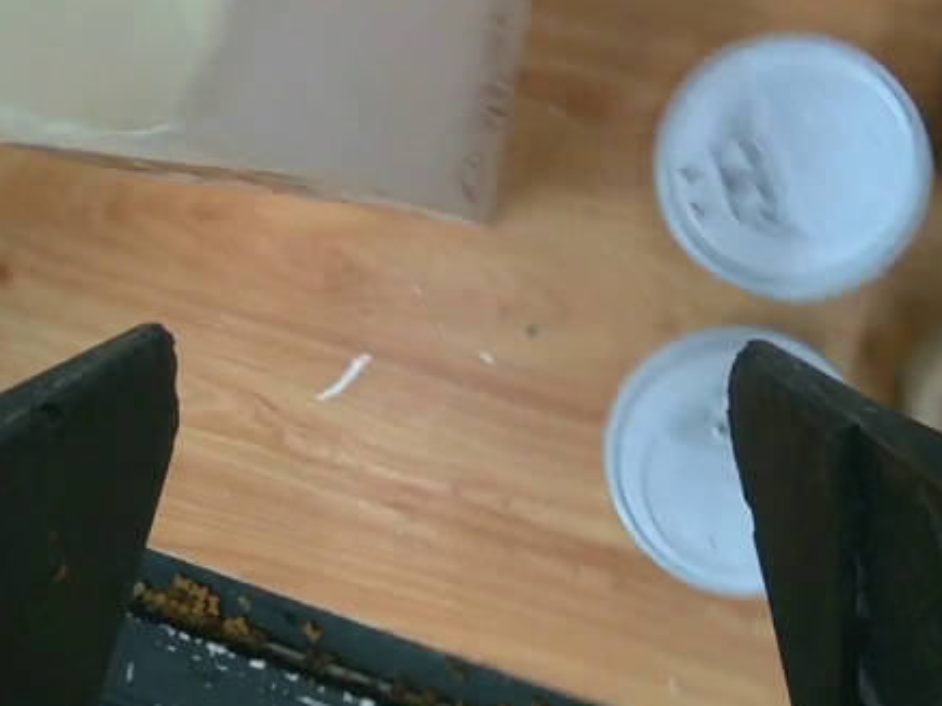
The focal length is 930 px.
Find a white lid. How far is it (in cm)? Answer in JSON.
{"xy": [791, 141], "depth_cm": 30.9}
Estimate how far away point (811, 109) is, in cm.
30.8
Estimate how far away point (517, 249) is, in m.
0.434
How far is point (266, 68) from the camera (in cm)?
20.1
